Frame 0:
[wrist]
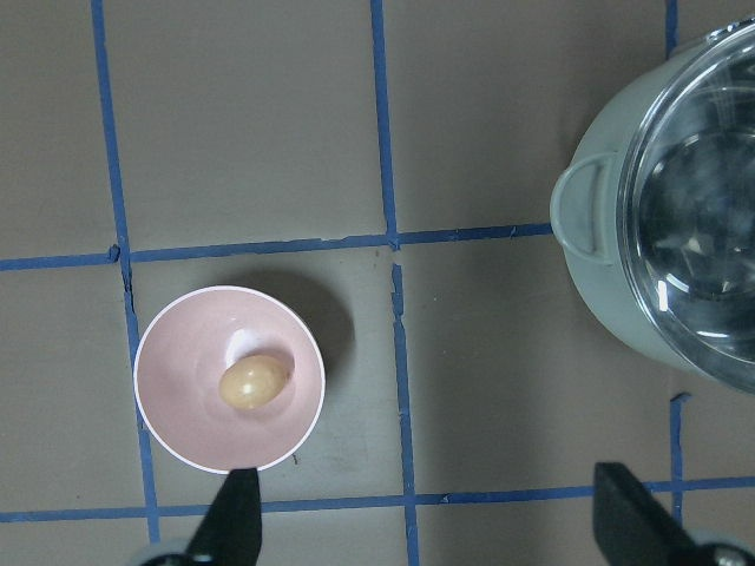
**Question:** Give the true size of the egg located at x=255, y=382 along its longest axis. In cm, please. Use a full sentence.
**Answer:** The span of the egg located at x=255, y=382 along its longest direction is 6.3 centimeters.

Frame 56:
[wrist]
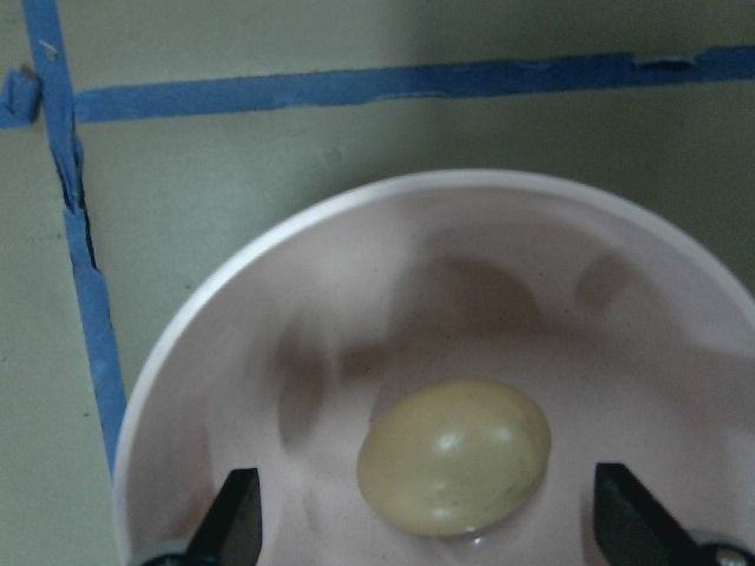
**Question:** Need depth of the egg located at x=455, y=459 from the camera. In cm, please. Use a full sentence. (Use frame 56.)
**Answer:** The distance between the lens and the egg located at x=455, y=459 is 15.0 centimeters.

